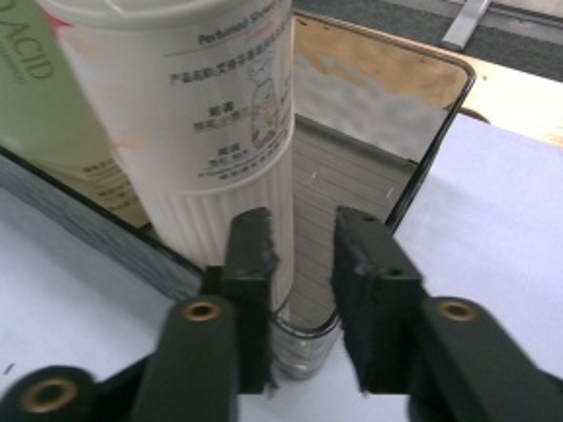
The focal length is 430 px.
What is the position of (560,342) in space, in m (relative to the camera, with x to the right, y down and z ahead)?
(0.133, 0.063, 0.205)

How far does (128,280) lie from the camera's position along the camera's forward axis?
228mm

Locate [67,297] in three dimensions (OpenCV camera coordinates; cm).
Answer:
(-11.5, 4.7, 22.3)

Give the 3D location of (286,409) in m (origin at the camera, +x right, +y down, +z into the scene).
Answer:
(0.002, 0.090, 0.191)

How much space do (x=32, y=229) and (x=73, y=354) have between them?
0.282 ft

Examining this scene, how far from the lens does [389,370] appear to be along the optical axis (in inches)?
3.14

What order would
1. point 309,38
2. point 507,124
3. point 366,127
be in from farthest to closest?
point 507,124 → point 366,127 → point 309,38

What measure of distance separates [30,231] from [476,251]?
0.255 metres

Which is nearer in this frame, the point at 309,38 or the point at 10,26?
the point at 10,26

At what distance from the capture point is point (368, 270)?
8.0 cm

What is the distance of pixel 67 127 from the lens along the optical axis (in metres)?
0.167

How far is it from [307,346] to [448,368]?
86mm

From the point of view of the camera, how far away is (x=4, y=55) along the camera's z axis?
137 mm

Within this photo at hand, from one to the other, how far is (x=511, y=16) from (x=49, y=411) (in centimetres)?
165.6

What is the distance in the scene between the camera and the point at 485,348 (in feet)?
0.204

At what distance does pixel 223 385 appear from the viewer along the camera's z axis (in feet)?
0.179

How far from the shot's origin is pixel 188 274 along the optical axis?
148 mm

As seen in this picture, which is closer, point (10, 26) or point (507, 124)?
point (10, 26)

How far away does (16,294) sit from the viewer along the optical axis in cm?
22.5

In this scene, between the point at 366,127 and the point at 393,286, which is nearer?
the point at 393,286

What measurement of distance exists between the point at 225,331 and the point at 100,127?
14.0 centimetres

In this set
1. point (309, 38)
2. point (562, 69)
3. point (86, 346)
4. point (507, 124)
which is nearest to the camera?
point (86, 346)

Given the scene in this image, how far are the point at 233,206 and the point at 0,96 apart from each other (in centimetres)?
9.8
